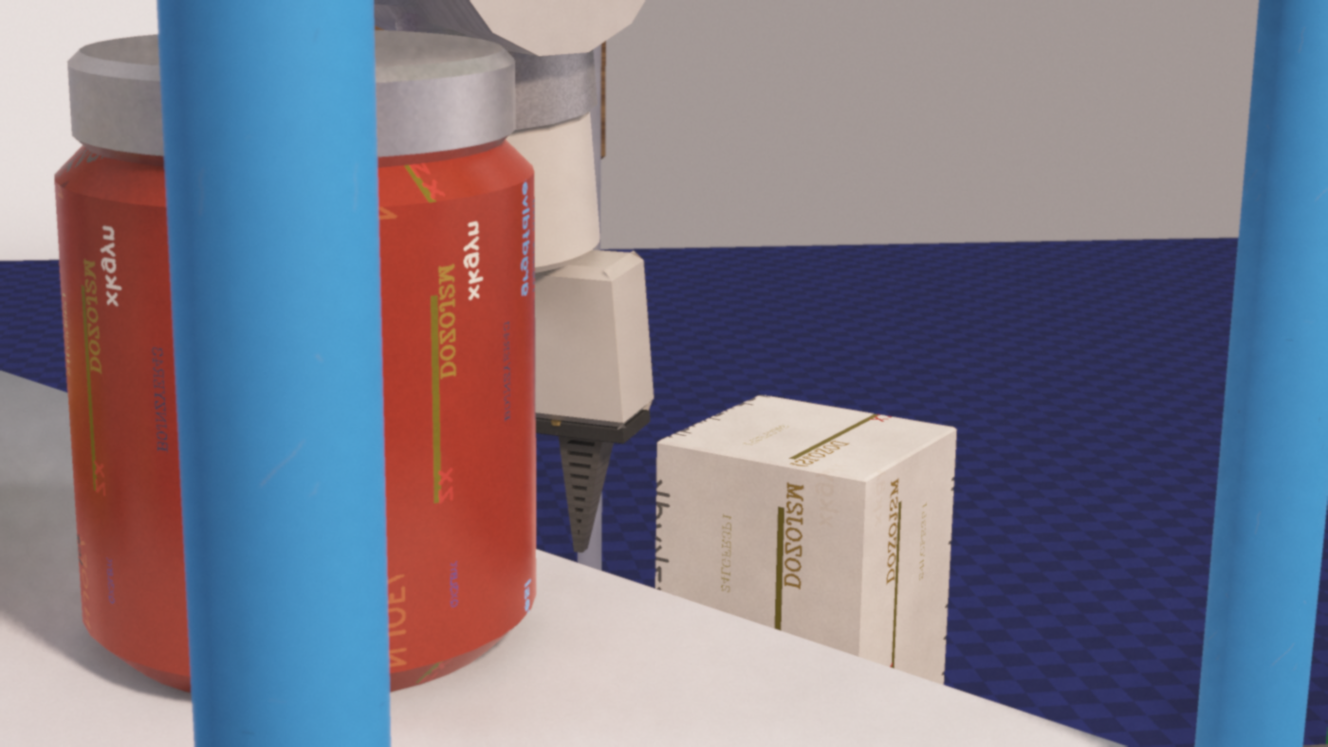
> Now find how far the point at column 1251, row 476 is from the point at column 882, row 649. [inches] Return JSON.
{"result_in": 14.3}
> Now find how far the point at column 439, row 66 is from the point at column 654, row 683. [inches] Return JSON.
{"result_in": 4.1}
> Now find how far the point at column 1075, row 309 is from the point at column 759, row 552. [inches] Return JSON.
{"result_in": 156.2}
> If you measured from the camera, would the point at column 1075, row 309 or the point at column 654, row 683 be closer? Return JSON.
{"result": "point at column 654, row 683"}
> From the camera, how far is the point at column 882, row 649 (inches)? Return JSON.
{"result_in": 25.0}
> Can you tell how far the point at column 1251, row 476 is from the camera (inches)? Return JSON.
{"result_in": 11.0}
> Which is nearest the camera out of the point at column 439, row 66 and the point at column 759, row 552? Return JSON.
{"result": "point at column 439, row 66"}
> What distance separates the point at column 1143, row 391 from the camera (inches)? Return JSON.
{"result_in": 150.2}
